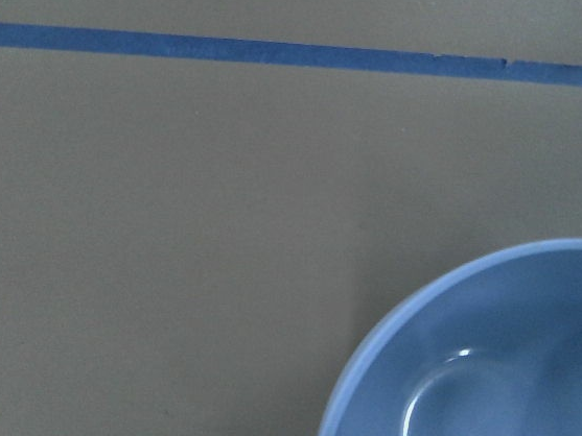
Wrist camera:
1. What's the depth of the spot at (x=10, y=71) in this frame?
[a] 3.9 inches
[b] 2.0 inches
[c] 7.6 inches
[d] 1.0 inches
c
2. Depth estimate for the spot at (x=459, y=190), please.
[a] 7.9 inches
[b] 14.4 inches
a
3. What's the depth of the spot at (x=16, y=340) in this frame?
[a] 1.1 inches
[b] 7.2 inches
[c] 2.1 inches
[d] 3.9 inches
b
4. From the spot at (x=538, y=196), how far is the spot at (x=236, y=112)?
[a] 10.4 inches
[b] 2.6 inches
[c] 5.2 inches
c
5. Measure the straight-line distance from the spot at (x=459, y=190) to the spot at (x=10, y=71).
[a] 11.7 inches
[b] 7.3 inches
b
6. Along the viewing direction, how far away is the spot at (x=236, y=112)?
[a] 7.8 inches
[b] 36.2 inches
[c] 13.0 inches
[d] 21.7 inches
a
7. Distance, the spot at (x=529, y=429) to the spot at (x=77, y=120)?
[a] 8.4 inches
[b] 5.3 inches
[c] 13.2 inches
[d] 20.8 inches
a
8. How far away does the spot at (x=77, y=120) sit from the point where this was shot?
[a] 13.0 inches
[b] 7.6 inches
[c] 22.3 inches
b
